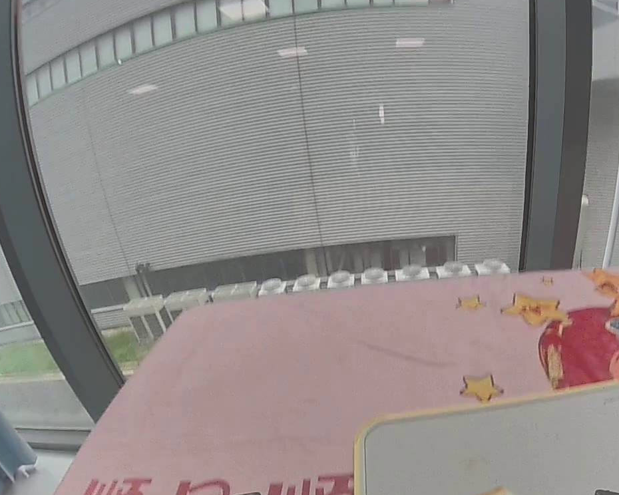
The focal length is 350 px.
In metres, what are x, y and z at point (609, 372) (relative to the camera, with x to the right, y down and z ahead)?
(0.274, 0.107, 0.233)

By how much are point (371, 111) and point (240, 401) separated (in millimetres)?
693

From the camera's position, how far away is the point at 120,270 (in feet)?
3.51

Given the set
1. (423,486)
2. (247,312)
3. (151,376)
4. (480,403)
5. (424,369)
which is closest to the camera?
(423,486)

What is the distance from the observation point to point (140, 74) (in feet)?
2.89

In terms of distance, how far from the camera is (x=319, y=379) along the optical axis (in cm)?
32.9

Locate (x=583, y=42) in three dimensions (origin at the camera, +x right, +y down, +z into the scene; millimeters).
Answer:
(531, -481, 571)

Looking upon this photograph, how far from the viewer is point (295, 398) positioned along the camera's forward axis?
1.008ft

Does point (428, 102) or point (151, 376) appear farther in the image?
point (428, 102)

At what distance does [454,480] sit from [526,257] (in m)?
0.82

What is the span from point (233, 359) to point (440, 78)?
72.4 centimetres

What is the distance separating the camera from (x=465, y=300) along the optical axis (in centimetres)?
43.2

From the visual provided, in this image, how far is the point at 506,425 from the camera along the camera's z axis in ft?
0.69

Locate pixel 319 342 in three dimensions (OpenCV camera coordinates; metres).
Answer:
(0.009, 0.107, 0.397)

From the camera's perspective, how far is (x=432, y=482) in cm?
18.3

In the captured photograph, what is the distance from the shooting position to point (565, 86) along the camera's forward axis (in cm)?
61.4

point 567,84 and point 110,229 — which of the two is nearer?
point 567,84

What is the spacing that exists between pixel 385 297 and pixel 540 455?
322 mm

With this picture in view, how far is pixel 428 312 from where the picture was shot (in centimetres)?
41.8

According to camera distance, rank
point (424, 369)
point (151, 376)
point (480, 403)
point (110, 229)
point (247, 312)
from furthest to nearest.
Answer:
point (110, 229) > point (247, 312) > point (151, 376) > point (424, 369) > point (480, 403)

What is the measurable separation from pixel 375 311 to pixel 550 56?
710 mm

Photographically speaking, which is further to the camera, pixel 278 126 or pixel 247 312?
pixel 278 126

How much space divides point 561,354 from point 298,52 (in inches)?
31.74
